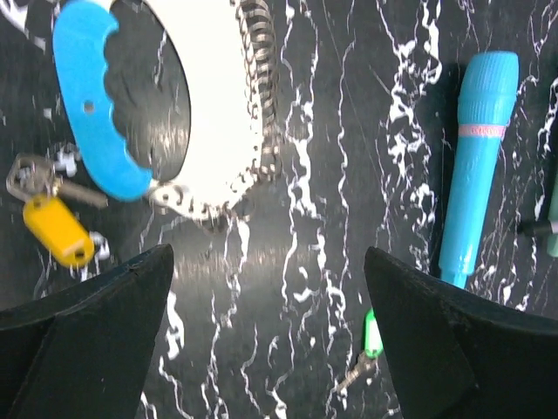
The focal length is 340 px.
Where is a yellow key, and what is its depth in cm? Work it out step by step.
Pixel: (47, 217)
Endpoints: (31, 199), (87, 263)
Size in pixels = √((87 − 31)² + (263 − 199)²) = 85 px
Actual size ≈ 5.0 cm
Distance from the camera = focal length × actual size ÷ size in pixels = 340 × 5.0 ÷ 85 = 20.0 cm
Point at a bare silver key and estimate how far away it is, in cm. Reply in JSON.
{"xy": [364, 362], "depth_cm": 33.6}
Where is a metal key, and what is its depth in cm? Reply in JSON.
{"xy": [31, 176], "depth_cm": 20.0}
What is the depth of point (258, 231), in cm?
26.6
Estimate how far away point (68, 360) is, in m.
0.07
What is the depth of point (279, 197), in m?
0.27
